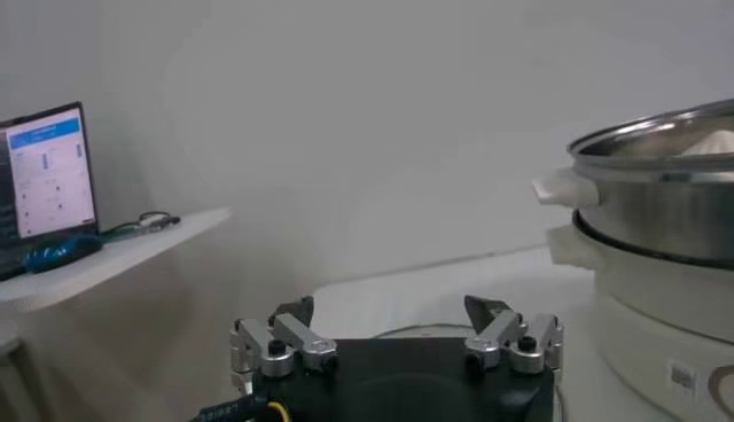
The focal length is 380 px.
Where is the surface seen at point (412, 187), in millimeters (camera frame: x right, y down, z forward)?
(79, -51, 713)

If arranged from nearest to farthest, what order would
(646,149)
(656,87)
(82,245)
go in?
(646,149) → (82,245) → (656,87)

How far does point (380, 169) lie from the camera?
0.714m

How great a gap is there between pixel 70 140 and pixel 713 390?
37.80 inches

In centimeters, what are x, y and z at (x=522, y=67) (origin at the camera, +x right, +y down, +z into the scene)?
(25.6, -24.9, 63.3)

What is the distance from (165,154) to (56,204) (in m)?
0.214

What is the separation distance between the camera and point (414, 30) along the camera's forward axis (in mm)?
646

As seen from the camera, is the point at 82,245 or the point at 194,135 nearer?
the point at 82,245

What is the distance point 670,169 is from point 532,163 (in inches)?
17.30

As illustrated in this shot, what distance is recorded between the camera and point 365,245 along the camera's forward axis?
0.755 m

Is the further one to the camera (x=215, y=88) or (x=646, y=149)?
(x=215, y=88)

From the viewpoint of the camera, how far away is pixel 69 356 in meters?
0.945

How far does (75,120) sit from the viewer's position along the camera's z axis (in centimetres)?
70.5

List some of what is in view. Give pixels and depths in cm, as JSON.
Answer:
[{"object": "steamer", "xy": [661, 217], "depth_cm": 25.9}]

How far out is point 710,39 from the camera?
1.898 ft

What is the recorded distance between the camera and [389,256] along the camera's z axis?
2.472ft

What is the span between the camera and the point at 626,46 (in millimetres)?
601

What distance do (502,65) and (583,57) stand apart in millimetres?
127
